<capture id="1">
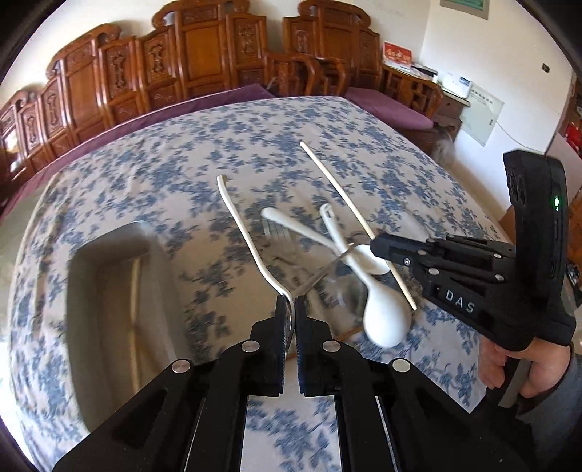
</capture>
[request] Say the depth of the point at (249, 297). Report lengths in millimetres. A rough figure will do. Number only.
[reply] 216
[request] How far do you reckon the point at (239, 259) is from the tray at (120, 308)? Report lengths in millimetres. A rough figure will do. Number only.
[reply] 154
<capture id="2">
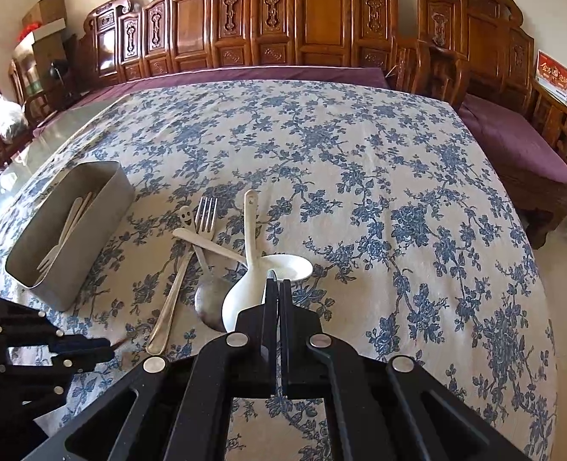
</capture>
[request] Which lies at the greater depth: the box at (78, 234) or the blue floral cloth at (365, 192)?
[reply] blue floral cloth
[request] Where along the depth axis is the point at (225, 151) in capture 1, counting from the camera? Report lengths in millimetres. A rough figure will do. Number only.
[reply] 369
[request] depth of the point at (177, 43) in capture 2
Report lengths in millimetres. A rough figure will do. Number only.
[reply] 1110
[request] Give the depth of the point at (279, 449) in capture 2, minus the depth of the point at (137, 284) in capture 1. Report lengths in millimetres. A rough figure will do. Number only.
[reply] -66
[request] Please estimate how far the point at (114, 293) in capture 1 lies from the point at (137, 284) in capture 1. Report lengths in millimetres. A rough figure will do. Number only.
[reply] 35
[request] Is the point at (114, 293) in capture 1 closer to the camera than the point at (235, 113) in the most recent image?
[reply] yep
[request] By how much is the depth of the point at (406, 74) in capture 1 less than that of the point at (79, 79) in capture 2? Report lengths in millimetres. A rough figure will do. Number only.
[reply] 313
